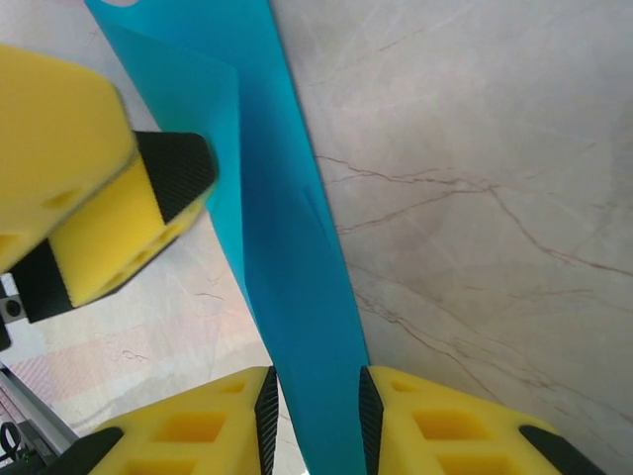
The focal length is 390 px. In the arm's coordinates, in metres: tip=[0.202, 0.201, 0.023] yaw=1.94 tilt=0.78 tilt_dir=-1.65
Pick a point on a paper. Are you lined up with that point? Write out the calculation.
Paper: pixel (287, 246)
Spot straight below the gripper: (352, 365)
Gap right in the picture ≈ -0.022 m
Gap up in the picture ≈ 0.030 m
Picture right, in the arm's axes = (cos(yaw), sin(yaw)) = (cos(1.94), sin(1.94)) = (-0.361, 0.933)
Picture up, in the arm's axes = (-sin(yaw), cos(yaw)) = (-0.933, -0.361)
Move = gap right × picture right + gap up × picture up = -0.022 × (-0.361, 0.933) + 0.030 × (-0.933, -0.361) = (-0.020, -0.031) m
New position = tip + move = (0.202, 0.201) + (-0.020, -0.031) = (0.182, 0.170) m
Length of the move = √((-0.020)² + (-0.031)²) = 0.037 m
Lined up (within 0.02 m)? 0.037 ≥ 0.02, so no
